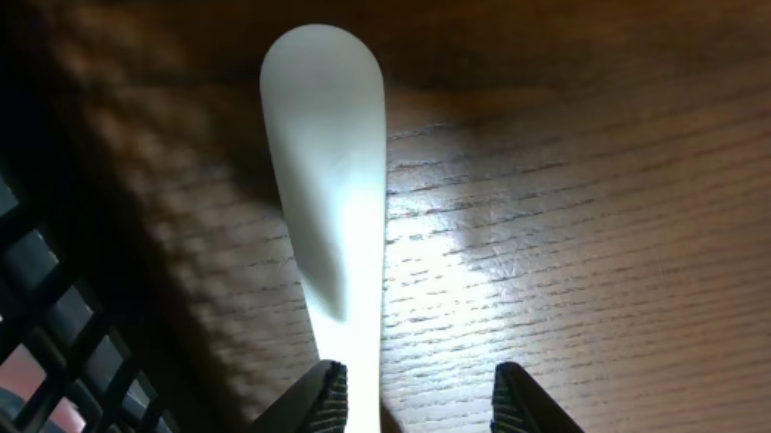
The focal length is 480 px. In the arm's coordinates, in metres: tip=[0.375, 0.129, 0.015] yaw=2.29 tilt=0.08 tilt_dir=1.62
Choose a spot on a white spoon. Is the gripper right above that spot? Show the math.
White spoon: at (322, 77)
Spot straight below the gripper: (410, 312)
Gap right in the picture ≈ -0.017 m
Gap up in the picture ≈ 0.057 m
Picture right, in the arm's axes = (cos(yaw), sin(yaw)) = (cos(2.29), sin(2.29)) = (-0.659, 0.752)
Picture up, in the arm's axes = (-sin(yaw), cos(yaw)) = (-0.752, -0.659)
Move = gap right × picture right + gap up × picture up = -0.017 × (-0.659, 0.752) + 0.057 × (-0.752, -0.659) = (-0.032, -0.050) m
Goal = tip + move = (0.375, 0.129) + (-0.032, -0.050) = (0.343, 0.079) m
Length of the move = √((-0.032)² + (-0.050)²) = 0.059 m
Lined up (within 0.02 m)? 0.059 ≥ 0.02, so no
